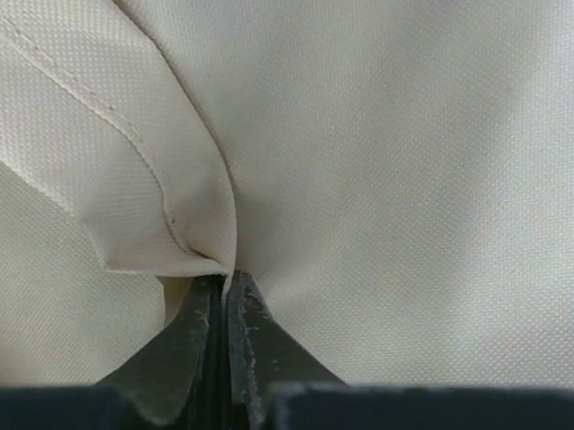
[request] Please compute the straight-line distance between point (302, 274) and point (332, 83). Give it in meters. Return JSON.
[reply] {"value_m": 0.051}
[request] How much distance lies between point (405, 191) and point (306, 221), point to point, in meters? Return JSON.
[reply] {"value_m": 0.026}
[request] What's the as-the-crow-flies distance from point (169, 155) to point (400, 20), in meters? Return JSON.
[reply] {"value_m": 0.067}
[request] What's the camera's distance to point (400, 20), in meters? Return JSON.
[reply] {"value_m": 0.143}
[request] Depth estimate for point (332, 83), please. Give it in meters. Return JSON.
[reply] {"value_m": 0.148}
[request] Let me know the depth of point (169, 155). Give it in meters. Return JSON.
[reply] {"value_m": 0.151}
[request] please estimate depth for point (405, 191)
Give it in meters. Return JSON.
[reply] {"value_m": 0.149}
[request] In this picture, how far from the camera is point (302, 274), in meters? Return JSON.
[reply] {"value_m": 0.157}
